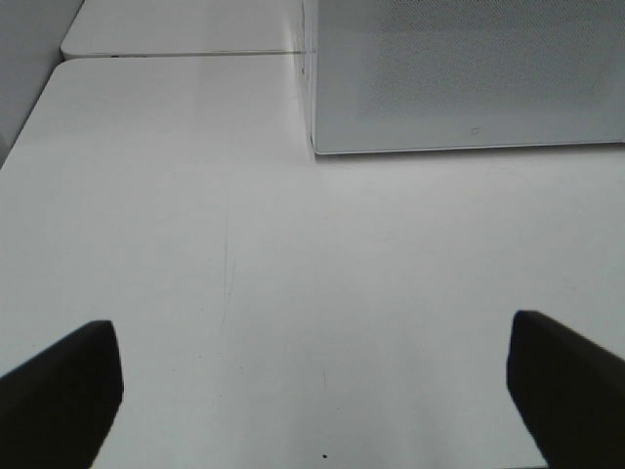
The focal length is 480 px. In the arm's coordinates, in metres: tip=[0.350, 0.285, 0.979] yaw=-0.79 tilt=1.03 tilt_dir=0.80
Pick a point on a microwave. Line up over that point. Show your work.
Microwave: pixel (406, 75)
Where the gripper would land: below the image
Offset right in the image ≈ 0.091 m
Offset up in the image ≈ 0.339 m
Image right, in the arm's axes = (cos(yaw), sin(yaw)) = (cos(-0.79), sin(-0.79)) = (0.704, -0.710)
Image up, in the arm's axes = (-sin(yaw), cos(yaw)) = (0.710, 0.704)
Move = offset right * image right + offset up * image up = 0.091 * (0.704, -0.710) + 0.339 * (0.710, 0.704) = (0.305, 0.174) m
New position = tip + move = (0.350, 0.285) + (0.305, 0.174) = (0.655, 0.459) m
Distance to move = sqrt(0.305^2 + 0.174^2) = 0.351 m
Already lined up (within 0.02 m)? 0.351 >= 0.02, so no
